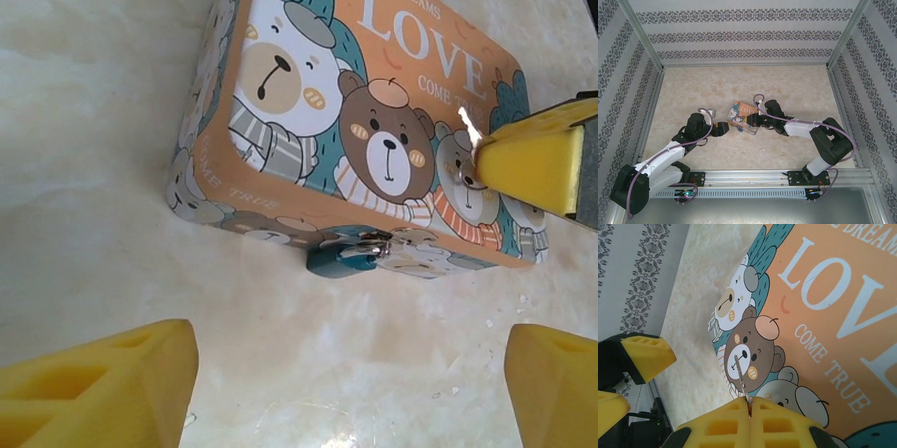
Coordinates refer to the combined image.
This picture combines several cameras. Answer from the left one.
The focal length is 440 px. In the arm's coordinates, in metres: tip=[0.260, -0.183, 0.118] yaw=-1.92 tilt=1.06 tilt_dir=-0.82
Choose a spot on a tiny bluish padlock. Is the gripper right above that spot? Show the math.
Tiny bluish padlock: pixel (346, 255)
Going straight down, the gripper lands at: (181, 361)
Error right in the picture ~ 0.057 m
Error up in the picture ~ 0.045 m
Picture right, in the arm's axes = (cos(yaw), sin(yaw)) = (cos(-1.92), sin(-1.92)) = (-0.342, -0.940)
Picture up, in the arm's axes = (-sin(yaw), cos(yaw)) = (0.940, -0.342)
Move = error right * picture right + error up * picture up = 0.057 * (-0.342, -0.940) + 0.045 * (0.940, -0.342) = (0.023, -0.069) m
Target = tip + move = (0.260, -0.183) + (0.023, -0.069) = (0.283, -0.252) m
Distance to move = sqrt(0.023**2 + (-0.069)**2) = 0.073 m
Lined up (within 0.02 m)? 0.073 >= 0.02, so no
